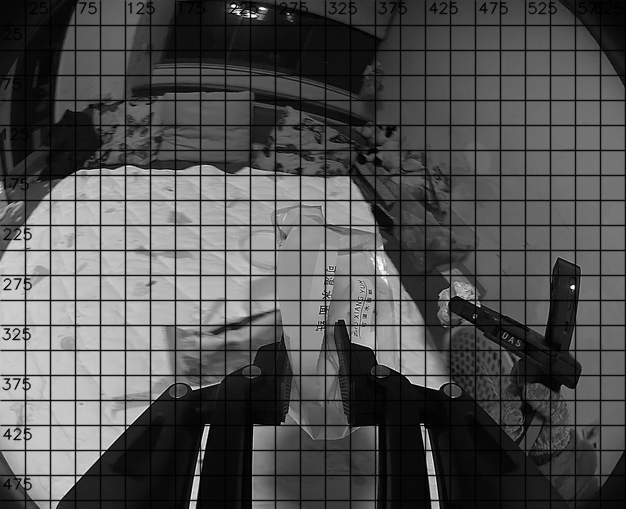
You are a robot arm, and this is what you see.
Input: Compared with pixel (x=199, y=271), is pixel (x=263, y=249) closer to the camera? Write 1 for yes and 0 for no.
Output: 0
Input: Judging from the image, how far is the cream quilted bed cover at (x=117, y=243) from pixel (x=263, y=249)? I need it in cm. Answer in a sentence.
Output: Measured in 3D, the distance from the cream quilted bed cover at (x=117, y=243) to pixel (x=263, y=249) is 24.3 cm.
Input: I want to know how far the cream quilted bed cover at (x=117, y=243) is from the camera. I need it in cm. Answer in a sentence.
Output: The z-distance from the camera to the cream quilted bed cover at (x=117, y=243) is 28.1 cm.
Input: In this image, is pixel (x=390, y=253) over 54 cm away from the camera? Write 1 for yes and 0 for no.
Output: 1
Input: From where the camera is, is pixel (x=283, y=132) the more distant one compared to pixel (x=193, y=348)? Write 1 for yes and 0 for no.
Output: 1
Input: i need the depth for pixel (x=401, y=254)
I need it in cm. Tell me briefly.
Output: Measured from the camera, pixel (x=401, y=254) is 107.1 cm away.
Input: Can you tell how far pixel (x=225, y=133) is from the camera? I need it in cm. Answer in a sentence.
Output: From the look of it, pixel (x=225, y=133) is 122.4 cm from the camera.
